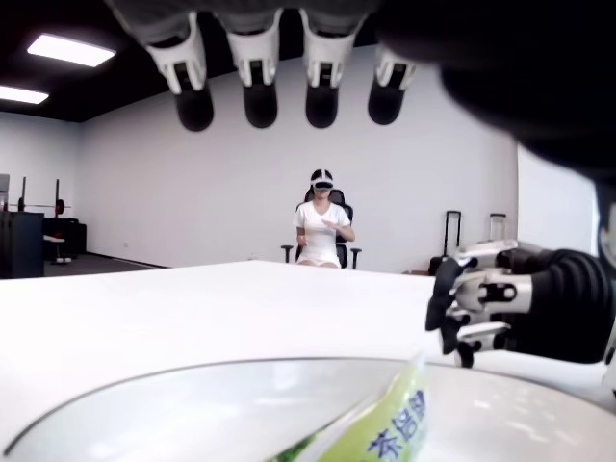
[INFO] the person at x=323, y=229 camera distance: 2777 millimetres.
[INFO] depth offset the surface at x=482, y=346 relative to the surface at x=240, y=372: 59 millimetres.
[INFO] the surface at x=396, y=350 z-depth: 316 millimetres.
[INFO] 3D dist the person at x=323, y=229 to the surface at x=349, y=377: 2614 millimetres.
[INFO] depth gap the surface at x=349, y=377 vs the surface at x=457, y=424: 28 millimetres.
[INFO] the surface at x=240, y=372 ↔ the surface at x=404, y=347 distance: 207 millimetres.
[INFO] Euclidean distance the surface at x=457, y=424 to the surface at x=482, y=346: 87 millimetres.
